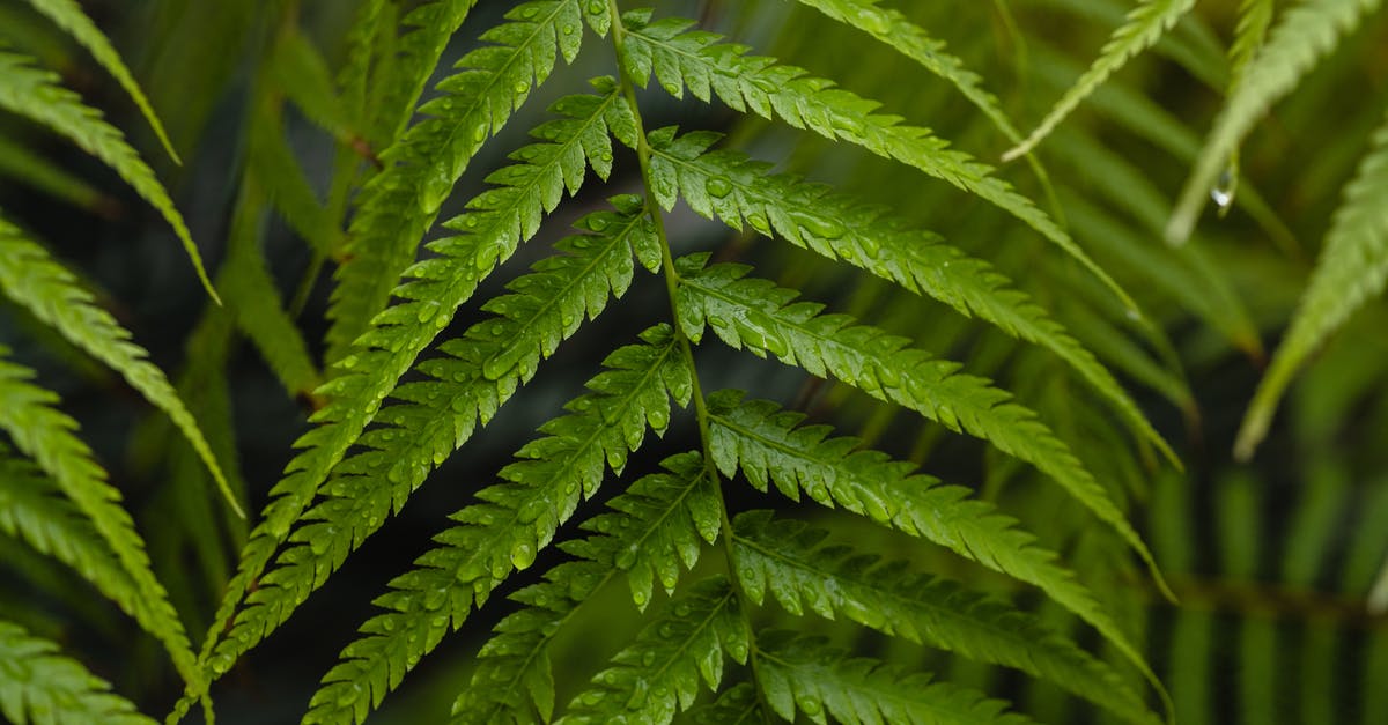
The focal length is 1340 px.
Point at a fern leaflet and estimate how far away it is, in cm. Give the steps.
Pixel: (432, 310)
Edges: (202, 656), (611, 84)
Span in pixels = √((611 − 202)² + (656 − 84)²) = 703 px
Actual span ≈ 10.0 cm
Depth = focal length × actual span / span in pixels = 1340 × 10.0 / 703 = 19.1 cm
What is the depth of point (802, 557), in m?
0.201
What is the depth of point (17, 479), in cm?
17.6
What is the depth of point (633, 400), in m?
0.198
